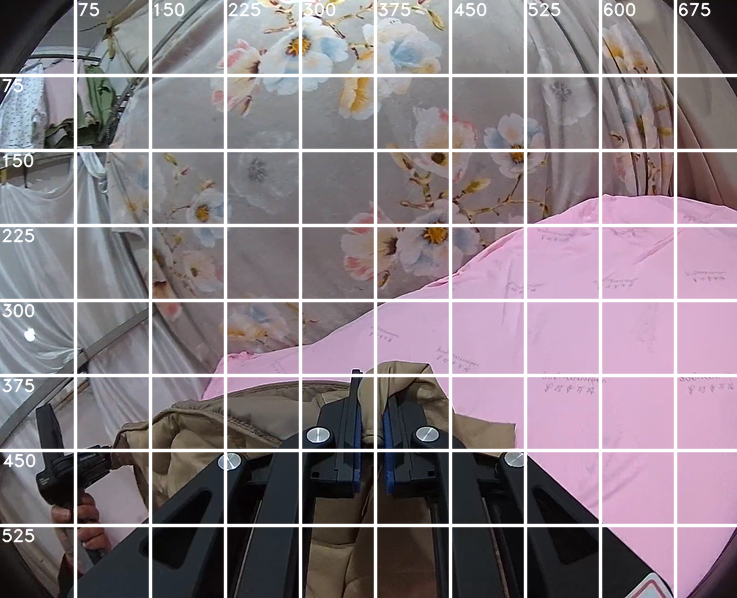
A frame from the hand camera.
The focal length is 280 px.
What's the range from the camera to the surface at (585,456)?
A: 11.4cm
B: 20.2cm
B
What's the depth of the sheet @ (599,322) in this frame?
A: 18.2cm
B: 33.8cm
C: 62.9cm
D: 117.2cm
B
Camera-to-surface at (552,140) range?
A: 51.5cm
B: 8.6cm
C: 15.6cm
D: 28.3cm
A
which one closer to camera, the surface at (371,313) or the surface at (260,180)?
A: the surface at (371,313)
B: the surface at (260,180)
B
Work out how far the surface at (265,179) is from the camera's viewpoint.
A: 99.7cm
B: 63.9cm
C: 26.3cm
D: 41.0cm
B
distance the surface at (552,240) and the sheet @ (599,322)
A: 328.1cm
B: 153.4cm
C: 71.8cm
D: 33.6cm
D
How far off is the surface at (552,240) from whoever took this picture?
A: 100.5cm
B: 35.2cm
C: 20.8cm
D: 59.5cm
D
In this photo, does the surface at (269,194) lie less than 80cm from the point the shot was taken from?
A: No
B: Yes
B
